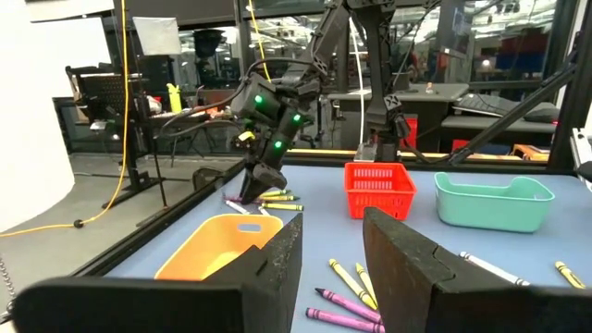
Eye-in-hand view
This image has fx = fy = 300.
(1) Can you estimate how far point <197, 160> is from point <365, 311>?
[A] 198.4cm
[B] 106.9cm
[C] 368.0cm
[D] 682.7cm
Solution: [C] 368.0cm
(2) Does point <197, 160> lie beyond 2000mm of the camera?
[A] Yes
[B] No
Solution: [A] Yes
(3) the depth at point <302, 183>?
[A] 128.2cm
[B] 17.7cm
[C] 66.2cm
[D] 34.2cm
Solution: [C] 66.2cm
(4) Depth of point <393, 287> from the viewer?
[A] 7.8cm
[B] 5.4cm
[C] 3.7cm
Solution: [A] 7.8cm
